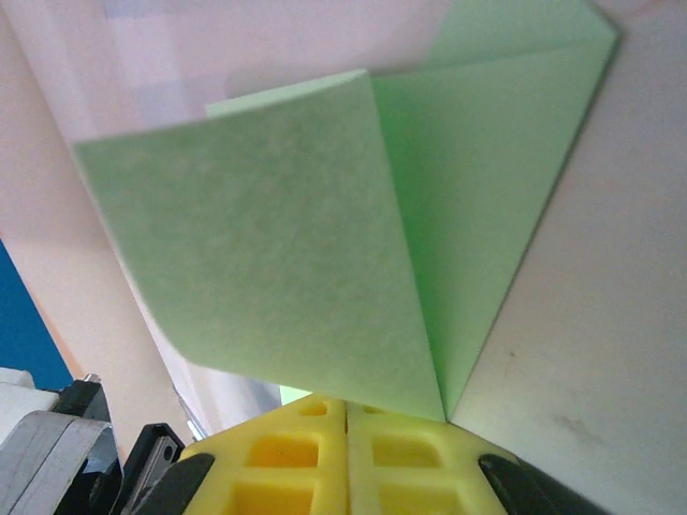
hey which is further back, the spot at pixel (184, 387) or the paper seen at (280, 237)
the spot at pixel (184, 387)
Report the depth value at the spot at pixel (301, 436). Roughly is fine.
around 71 mm
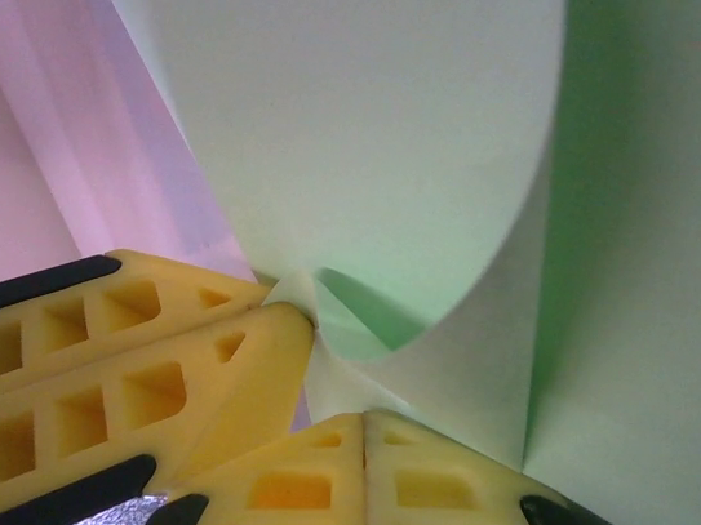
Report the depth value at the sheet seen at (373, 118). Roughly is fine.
around 66 mm
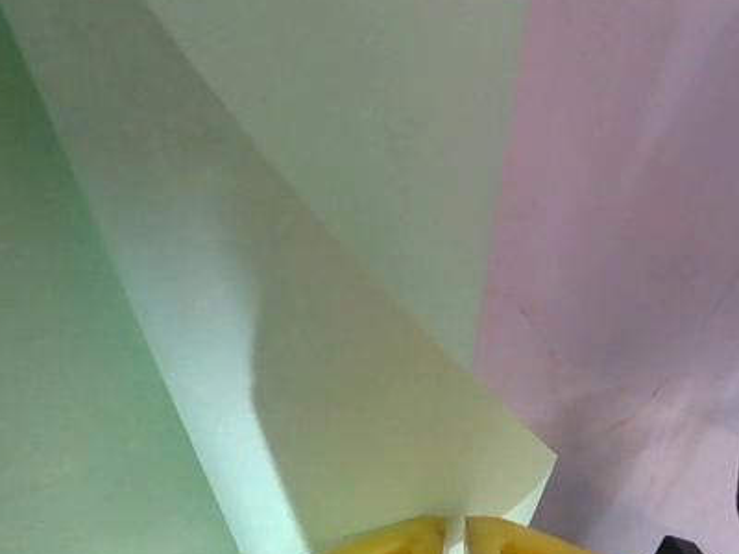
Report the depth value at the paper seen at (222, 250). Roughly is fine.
around 80 mm
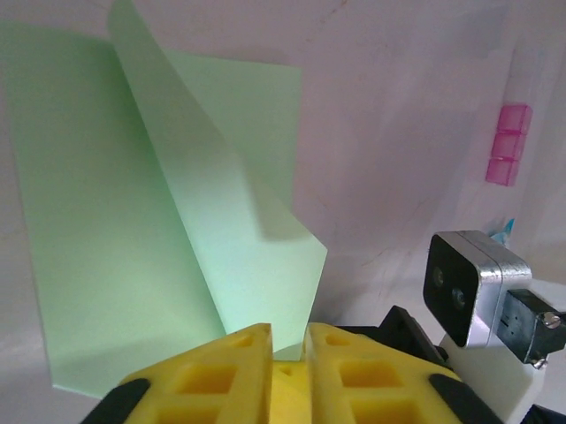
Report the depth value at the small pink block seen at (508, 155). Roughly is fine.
around 372 mm
